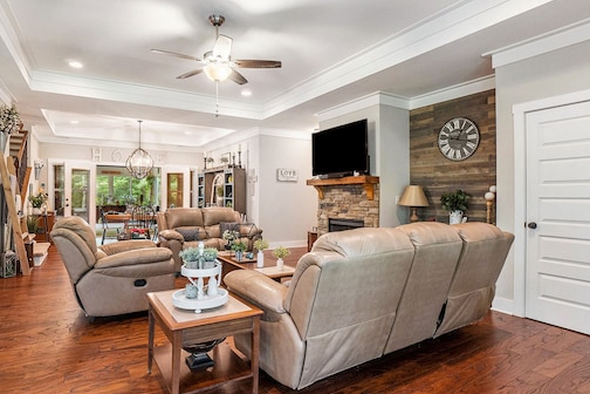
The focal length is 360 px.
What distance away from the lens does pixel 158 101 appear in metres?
5.74

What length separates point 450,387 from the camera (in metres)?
2.31

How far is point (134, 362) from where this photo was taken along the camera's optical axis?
2.52 meters

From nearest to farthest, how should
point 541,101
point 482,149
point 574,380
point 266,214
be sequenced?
1. point 574,380
2. point 541,101
3. point 482,149
4. point 266,214

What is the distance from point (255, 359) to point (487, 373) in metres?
1.61

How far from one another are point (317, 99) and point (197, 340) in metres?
4.32

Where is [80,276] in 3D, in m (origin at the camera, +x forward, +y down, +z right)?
(3.20, 0.72, -1.95)

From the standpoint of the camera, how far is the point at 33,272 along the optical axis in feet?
16.9

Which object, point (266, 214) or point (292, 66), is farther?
point (266, 214)

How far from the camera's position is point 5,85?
461 centimetres

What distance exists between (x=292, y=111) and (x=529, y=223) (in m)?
3.95

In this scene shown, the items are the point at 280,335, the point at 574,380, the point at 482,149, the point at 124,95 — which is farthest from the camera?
the point at 124,95

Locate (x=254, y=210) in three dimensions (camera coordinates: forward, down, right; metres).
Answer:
(7.97, 0.30, -0.91)

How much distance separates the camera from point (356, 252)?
76.8 inches

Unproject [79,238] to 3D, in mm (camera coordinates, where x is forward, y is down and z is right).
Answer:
(3183, 374, -1952)

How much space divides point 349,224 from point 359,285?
3.91 metres

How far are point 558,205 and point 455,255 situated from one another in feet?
5.41

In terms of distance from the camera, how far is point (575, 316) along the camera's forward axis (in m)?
3.31

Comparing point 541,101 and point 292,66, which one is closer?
point 541,101

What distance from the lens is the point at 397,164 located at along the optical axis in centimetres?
548

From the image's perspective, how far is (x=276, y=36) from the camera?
3920 millimetres

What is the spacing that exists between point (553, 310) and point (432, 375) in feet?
5.89

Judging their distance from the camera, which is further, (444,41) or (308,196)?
(308,196)
